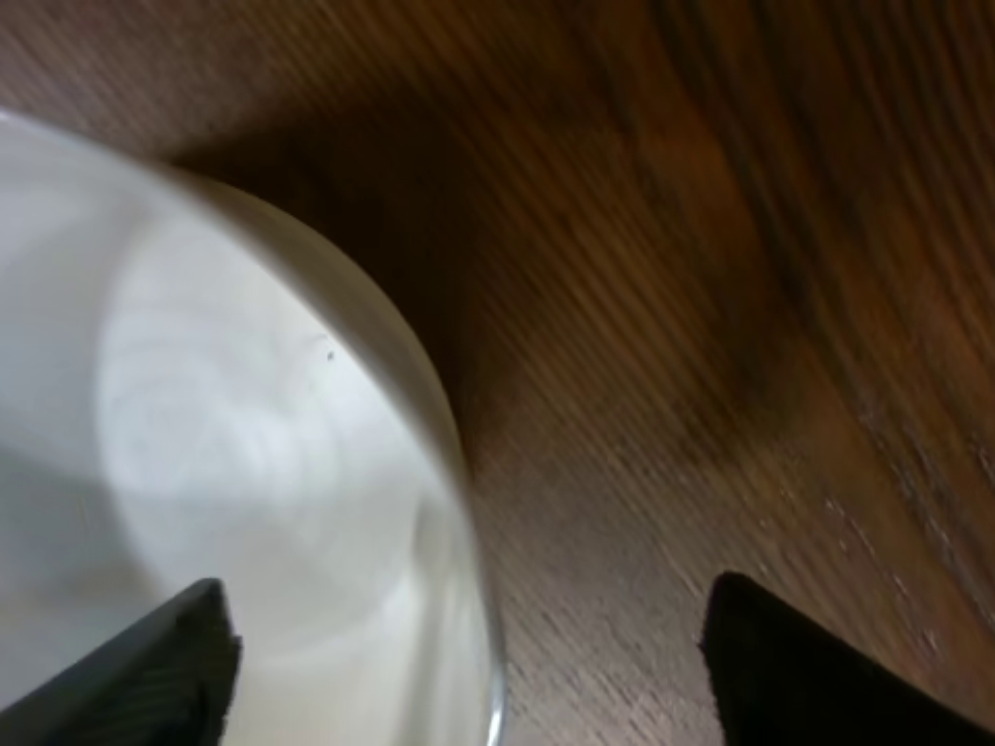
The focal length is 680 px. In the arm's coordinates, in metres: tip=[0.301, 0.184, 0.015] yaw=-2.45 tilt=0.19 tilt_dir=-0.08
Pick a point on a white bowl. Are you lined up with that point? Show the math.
White bowl: at (131, 413)
Going straight down, the gripper lands at: (492, 520)
Error right in the picture ≈ -0.065 m
Error up in the picture ≈ 0.017 m
Picture right, in the arm's axes = (cos(yaw), sin(yaw)) = (cos(-2.45), sin(-2.45)) = (-0.770, -0.638)
Picture up, in the arm's axes = (-sin(yaw), cos(yaw)) = (0.638, -0.770)
Move = error right · picture right + error up · picture up = -0.065 · (-0.770, -0.638) + 0.017 · (0.638, -0.770) = (0.061, 0.028) m
Target = tip + move = (0.301, 0.184) + (0.061, 0.028) = (0.362, 0.212) m
Length of the move = √(0.061² + 0.028²) = 0.067 m
Lined up (within 0.02 m)? 0.067 ≥ 0.02, so no
